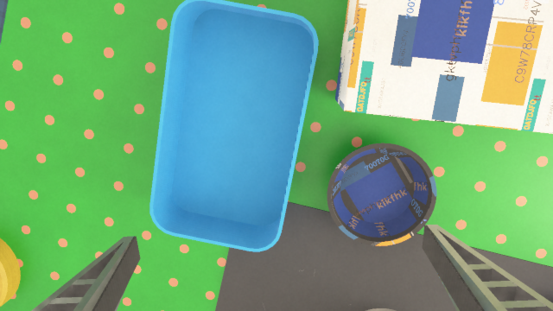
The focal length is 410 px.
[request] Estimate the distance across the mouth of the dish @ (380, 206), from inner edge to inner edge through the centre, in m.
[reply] 0.083 m
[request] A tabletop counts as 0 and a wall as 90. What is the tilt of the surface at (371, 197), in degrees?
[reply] 0°
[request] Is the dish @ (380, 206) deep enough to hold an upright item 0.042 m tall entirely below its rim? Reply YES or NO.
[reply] NO
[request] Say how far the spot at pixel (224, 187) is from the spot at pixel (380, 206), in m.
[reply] 0.144 m
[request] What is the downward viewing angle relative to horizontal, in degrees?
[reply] 76°
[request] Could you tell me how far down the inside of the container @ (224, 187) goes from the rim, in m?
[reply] 0.049 m
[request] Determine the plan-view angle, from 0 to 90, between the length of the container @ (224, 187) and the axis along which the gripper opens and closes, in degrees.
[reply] 77°
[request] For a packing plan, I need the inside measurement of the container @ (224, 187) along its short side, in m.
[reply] 0.105 m
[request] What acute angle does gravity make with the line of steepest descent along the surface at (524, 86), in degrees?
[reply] 90°
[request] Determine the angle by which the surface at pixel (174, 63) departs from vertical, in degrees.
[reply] 1°
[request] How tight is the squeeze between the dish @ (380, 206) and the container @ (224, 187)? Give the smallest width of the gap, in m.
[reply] 0.031 m
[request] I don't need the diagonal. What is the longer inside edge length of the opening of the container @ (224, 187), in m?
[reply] 0.185 m
